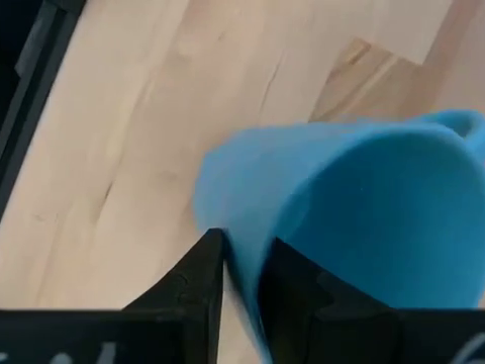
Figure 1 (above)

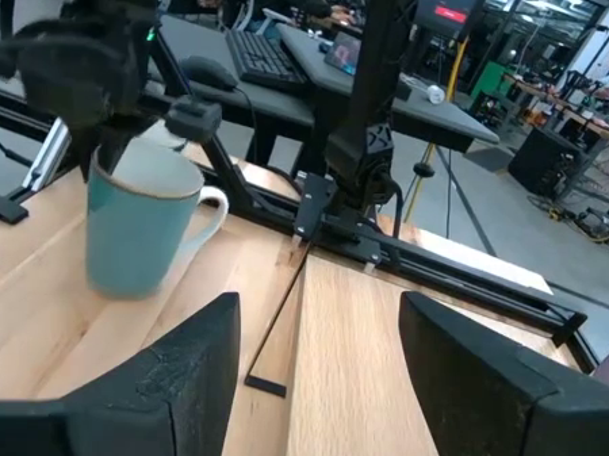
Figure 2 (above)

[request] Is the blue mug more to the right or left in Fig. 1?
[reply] Right
